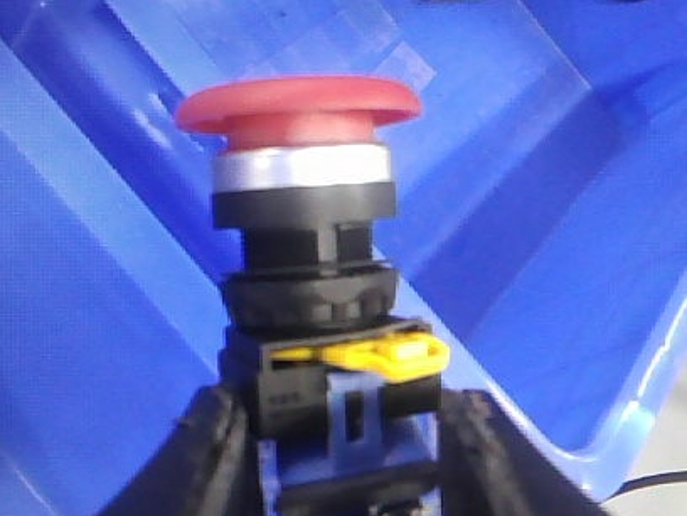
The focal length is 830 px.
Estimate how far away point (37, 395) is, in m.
0.28
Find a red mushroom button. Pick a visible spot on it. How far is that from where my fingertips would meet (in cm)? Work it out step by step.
Where the fingertips would meet: at (335, 497), depth: about 11.6 cm
Red mushroom button: at (298, 103), depth: about 11.0 cm
Ahead = object depth - fingertip depth = 11.0 - 11.6 = -0.6 cm
Right of the fingertips: about -0.5 cm
Down from the fingertips: about -5.4 cm
Total distance = sqrt(ahead^2 + right^2 + down^2) = sqrt((-0.6)^2 + (-0.5)^2 + (-5.4)^2) = 5.5 cm
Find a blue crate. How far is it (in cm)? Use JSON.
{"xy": [2, 228], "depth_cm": 22.3}
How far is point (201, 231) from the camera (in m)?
0.25
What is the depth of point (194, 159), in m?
0.24
